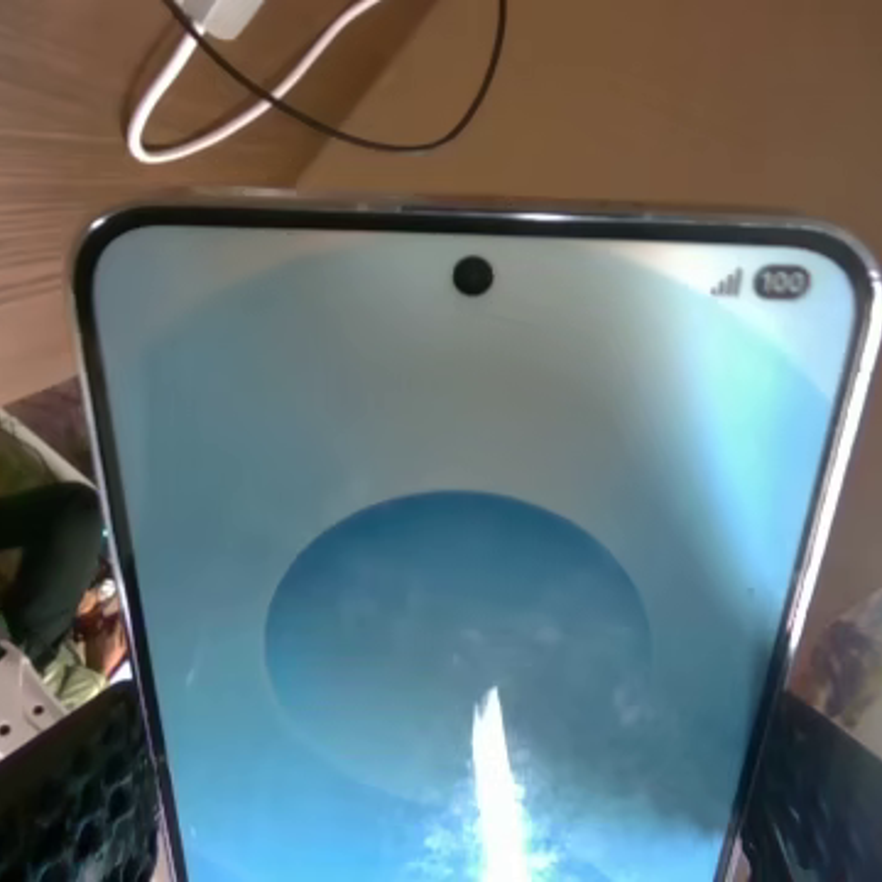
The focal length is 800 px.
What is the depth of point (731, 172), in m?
0.77
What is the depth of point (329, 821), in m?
0.09
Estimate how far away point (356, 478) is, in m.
0.08
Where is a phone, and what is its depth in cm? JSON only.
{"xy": [478, 420], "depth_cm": 7.5}
